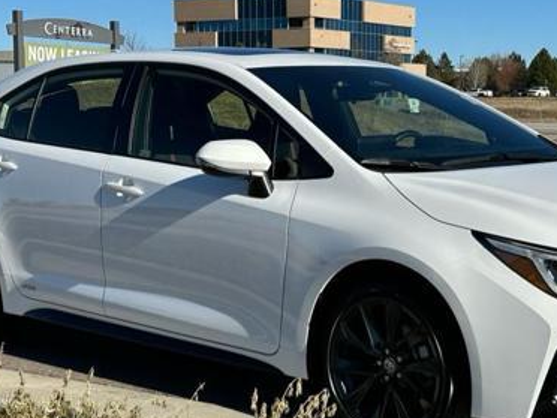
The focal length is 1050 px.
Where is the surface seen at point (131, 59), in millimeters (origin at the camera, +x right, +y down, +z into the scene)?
(-778, -790, 5670)

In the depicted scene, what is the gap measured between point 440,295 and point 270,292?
88 cm

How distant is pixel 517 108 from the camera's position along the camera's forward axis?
7786 cm

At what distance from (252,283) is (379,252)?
73 cm

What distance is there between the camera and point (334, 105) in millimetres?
5041

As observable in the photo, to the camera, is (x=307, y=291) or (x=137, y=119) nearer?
(x=307, y=291)

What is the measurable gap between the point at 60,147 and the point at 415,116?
75.7 inches

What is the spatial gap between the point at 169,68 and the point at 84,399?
1.88 meters

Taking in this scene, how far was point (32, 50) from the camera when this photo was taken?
22281mm

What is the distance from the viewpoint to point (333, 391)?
4517 millimetres

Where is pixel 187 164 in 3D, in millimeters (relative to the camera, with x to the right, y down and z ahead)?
(-438, -217, 5158)

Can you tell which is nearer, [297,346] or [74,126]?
[297,346]

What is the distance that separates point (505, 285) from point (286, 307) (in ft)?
3.53

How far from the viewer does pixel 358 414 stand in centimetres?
445

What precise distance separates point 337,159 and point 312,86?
2.24 ft

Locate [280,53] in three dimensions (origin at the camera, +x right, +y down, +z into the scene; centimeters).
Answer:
(1, -82, 561)

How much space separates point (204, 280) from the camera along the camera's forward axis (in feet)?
16.2

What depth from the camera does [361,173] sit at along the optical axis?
450cm

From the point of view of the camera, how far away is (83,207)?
5.47 metres

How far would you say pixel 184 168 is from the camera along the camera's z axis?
16.8 ft
